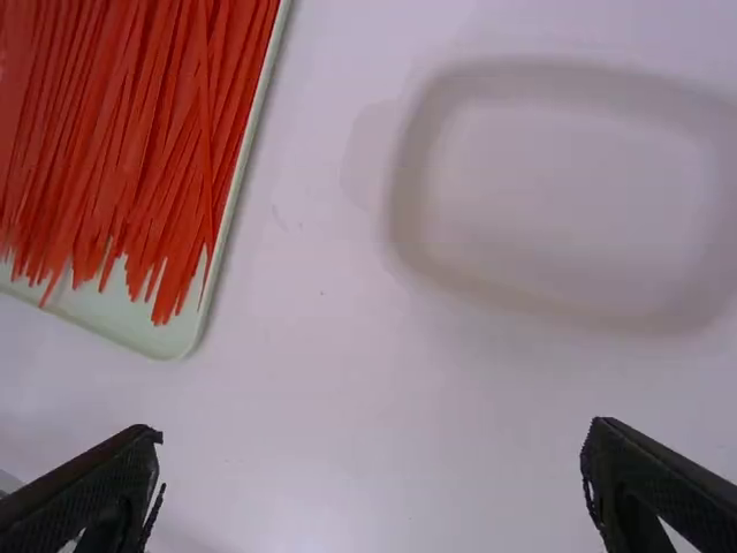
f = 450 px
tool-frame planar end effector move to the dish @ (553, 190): 10.7 centimeters to the right, 0.5 centimeters up
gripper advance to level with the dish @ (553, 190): 19.4 centimeters
